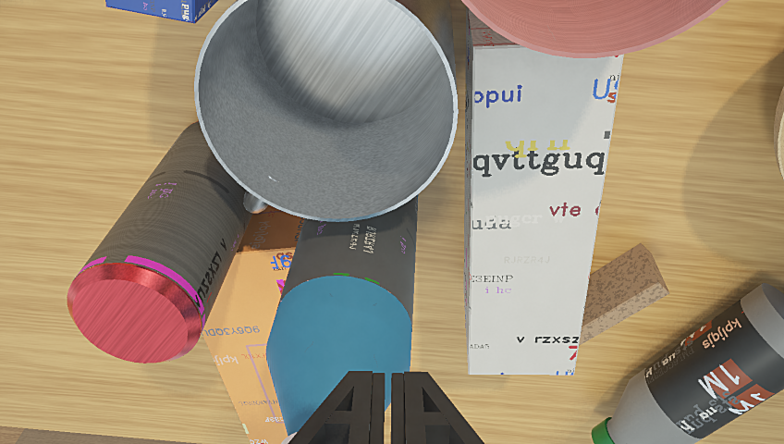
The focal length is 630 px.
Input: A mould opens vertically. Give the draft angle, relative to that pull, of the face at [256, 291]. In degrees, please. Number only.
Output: 90
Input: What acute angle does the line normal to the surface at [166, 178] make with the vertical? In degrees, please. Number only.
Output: 90
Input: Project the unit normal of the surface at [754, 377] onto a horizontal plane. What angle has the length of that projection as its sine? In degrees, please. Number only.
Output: 20
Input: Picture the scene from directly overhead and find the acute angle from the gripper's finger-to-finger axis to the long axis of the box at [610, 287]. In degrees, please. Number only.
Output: 46
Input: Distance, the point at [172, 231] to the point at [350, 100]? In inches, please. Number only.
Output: 5
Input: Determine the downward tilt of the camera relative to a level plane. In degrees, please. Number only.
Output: 55
